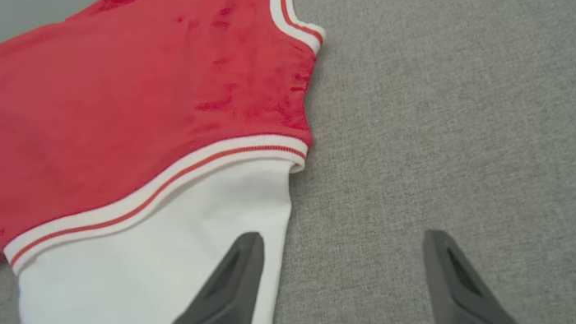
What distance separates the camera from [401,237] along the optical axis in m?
0.144

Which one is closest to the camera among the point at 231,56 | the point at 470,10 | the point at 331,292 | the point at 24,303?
the point at 331,292

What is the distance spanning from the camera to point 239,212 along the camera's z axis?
16.6 centimetres

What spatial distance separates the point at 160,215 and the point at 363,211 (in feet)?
0.293

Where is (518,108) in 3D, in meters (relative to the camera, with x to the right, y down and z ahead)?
(0.093, -0.022, 0.157)

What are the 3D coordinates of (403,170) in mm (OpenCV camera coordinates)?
(47, 3, 160)

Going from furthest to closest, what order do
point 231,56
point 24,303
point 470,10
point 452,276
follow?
point 231,56 > point 470,10 > point 24,303 > point 452,276

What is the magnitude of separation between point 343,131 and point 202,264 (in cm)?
8.3

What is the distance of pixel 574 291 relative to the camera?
4.37 inches

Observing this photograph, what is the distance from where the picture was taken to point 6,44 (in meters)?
0.430

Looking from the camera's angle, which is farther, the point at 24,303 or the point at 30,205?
the point at 30,205

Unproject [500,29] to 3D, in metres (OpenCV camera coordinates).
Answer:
(0.101, -0.063, 0.189)

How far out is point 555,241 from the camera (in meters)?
0.122

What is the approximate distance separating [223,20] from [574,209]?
0.737 ft

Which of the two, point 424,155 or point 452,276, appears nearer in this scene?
point 452,276

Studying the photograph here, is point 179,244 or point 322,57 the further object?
point 322,57

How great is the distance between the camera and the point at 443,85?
179mm

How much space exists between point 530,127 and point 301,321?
0.375ft

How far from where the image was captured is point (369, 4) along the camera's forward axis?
0.239 m

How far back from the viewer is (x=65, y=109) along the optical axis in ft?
0.903

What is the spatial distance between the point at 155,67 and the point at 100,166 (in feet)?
0.260

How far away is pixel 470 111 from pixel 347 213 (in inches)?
2.64

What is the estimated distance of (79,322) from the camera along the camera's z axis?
0.160 meters
